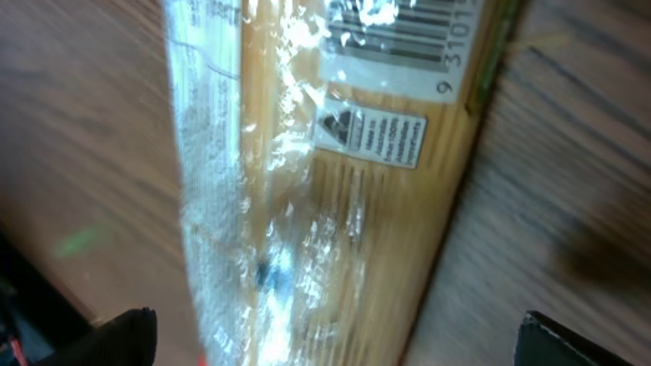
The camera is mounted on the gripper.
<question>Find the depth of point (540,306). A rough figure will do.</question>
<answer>~4 inches</answer>
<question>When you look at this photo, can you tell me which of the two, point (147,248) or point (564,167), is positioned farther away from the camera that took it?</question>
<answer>Point (147,248)</answer>
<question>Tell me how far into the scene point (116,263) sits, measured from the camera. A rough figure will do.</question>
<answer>~10 inches</answer>
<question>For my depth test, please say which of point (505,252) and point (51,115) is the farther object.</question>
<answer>Point (51,115)</answer>
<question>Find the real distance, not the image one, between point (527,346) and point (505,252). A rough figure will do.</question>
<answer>~1 inch</answer>
